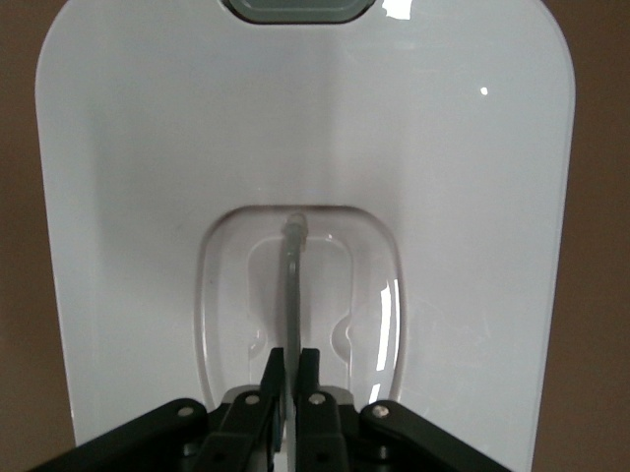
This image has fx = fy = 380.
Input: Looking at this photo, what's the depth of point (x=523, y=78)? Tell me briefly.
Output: About 6.9 in from the camera.
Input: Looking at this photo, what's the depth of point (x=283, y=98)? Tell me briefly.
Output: About 7.1 in from the camera.
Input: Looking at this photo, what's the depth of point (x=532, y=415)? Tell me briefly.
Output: About 7.9 in from the camera.
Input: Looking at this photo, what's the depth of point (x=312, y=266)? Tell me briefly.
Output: About 7.6 in from the camera.
